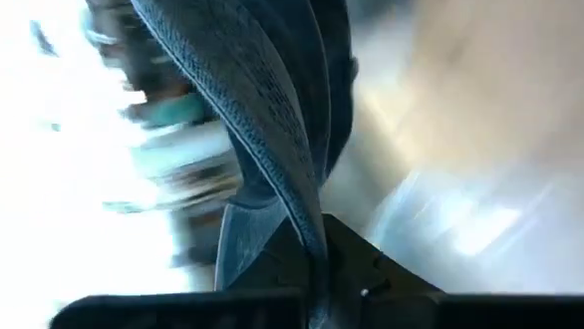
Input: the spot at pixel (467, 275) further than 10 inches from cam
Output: Yes.
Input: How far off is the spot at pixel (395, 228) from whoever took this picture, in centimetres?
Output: 60.0 centimetres.
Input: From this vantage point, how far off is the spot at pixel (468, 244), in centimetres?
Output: That's 44.3 centimetres.
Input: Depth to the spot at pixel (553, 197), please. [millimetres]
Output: 325 millimetres or so.
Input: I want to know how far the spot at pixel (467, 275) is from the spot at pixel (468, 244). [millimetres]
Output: Roughly 52 millimetres in a straight line.
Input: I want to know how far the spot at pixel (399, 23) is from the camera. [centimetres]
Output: The camera is 45.7 centimetres from the spot at pixel (399, 23).
